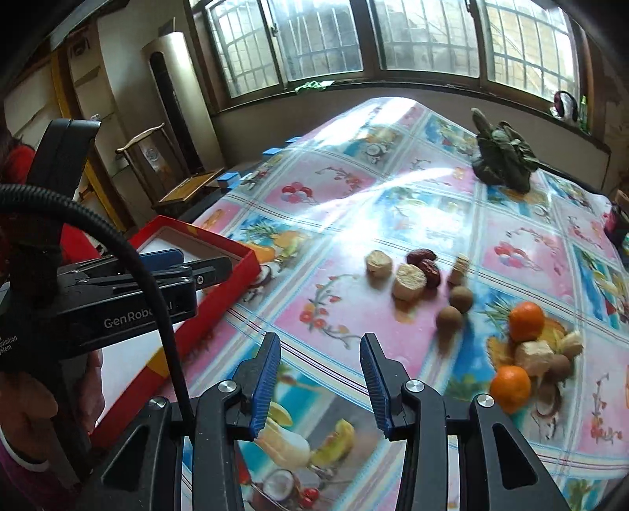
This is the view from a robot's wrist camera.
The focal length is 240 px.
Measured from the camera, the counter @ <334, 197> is 33.1 cm away.
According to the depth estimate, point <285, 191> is 34.3 cm from the camera.
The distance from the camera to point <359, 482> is 11.0 cm.
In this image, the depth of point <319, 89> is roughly 106.6 cm.
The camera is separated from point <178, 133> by 135.7 cm.
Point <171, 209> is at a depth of 132.3 cm.
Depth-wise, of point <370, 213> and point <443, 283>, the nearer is point <443, 283>.
